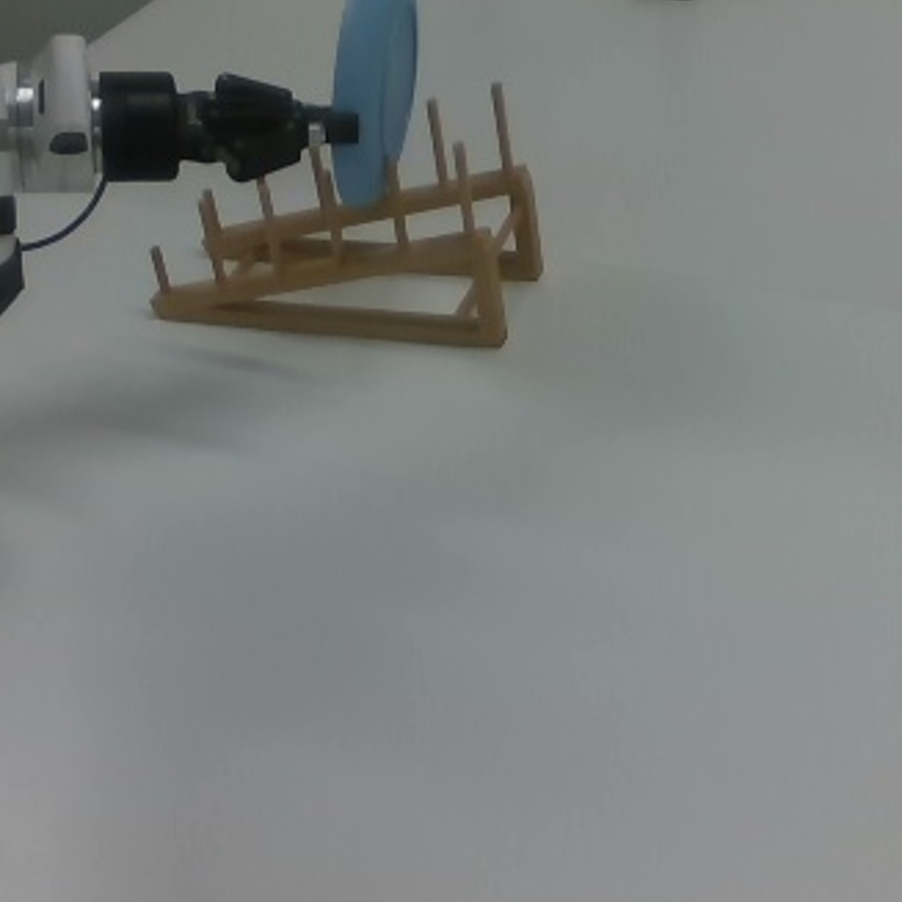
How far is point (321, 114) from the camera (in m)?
1.164
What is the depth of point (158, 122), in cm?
111.6
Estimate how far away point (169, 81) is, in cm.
113.1
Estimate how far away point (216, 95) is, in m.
1.158
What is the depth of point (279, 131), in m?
1.133
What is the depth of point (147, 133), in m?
1.115
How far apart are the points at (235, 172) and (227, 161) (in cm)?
0.9
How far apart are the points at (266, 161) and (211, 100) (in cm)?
6.8
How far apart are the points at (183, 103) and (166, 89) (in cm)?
4.0
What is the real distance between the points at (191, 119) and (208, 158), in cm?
3.3
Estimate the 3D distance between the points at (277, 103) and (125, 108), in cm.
11.3
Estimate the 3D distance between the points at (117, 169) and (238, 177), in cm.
8.4
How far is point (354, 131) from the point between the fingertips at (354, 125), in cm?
0.9
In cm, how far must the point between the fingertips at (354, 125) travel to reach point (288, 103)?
4.9
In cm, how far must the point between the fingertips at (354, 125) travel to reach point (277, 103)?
5.6
